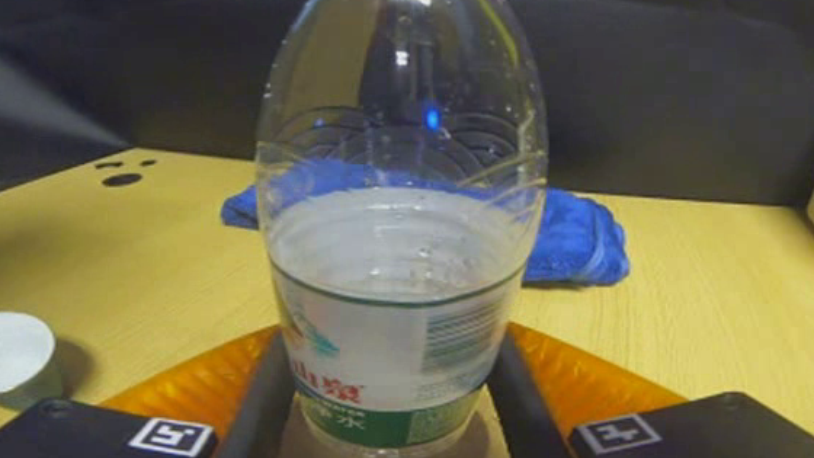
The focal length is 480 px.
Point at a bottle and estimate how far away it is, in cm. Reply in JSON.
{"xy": [403, 121], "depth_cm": 8.5}
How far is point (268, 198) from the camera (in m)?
0.101
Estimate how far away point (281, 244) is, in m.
0.101
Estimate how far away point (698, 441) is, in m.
0.063
